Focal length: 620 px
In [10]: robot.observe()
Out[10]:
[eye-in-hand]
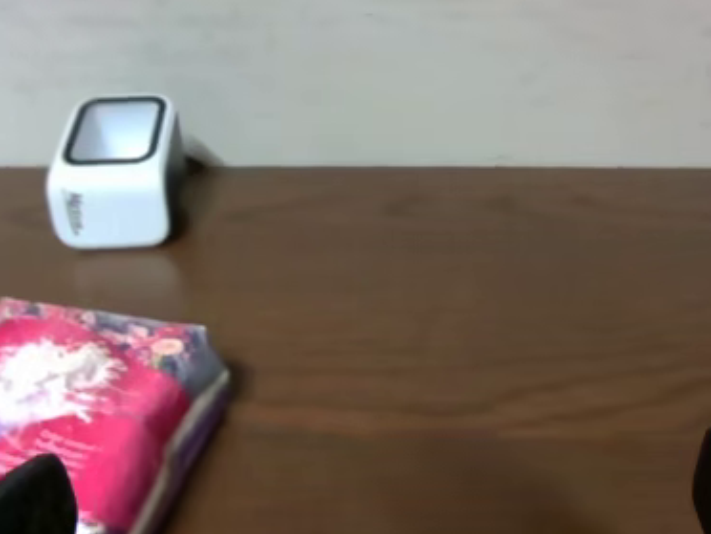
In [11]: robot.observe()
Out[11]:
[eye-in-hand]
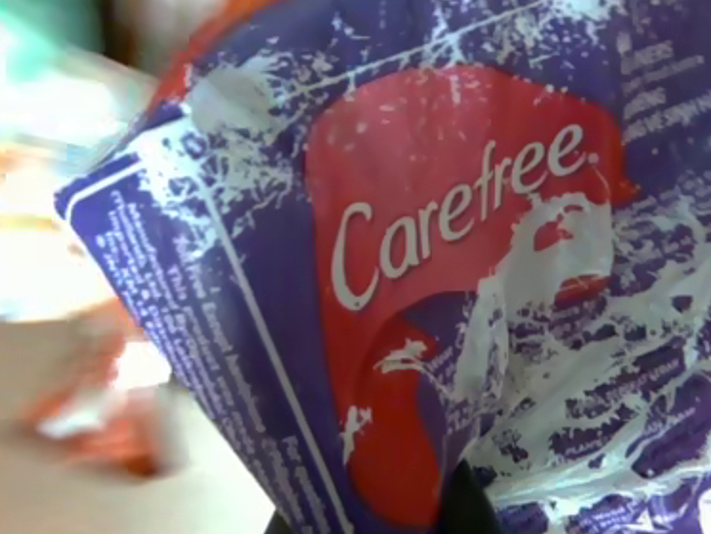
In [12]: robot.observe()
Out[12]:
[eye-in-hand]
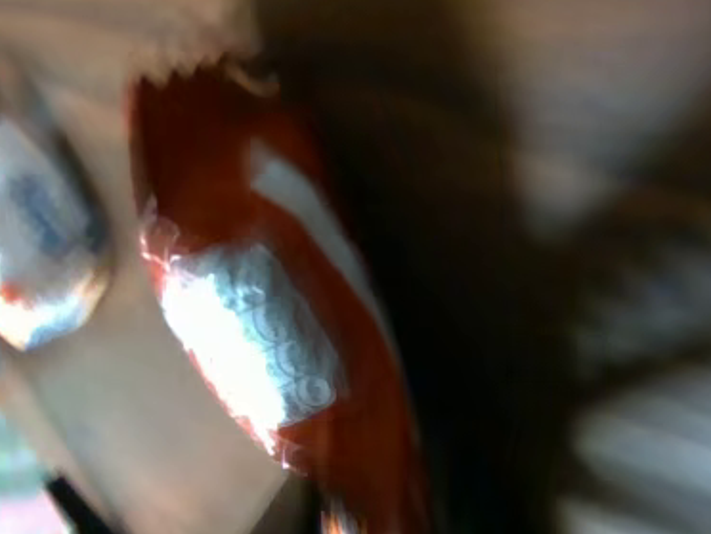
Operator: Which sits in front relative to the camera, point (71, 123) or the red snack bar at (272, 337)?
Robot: red snack bar at (272, 337)
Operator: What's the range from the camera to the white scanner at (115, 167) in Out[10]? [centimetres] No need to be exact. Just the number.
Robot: 46
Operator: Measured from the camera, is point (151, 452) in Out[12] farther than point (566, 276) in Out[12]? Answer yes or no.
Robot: yes
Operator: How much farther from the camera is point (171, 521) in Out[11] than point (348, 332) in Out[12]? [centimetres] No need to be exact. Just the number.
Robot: 17
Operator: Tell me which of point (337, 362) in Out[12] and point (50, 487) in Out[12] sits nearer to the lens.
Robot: point (337, 362) in Out[12]
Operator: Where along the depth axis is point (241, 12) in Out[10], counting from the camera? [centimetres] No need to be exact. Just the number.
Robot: 54
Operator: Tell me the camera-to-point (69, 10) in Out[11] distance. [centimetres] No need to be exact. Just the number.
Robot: 18
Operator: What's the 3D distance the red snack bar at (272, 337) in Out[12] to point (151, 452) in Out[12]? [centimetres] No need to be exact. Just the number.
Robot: 22
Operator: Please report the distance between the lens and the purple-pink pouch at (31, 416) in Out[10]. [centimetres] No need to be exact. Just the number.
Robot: 25
